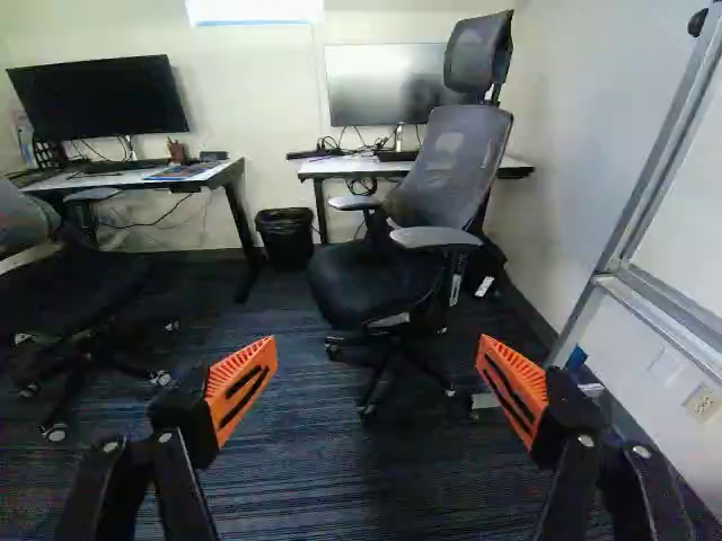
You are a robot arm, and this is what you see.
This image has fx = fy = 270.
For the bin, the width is 1.1 ft.
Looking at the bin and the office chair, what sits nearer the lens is the office chair.
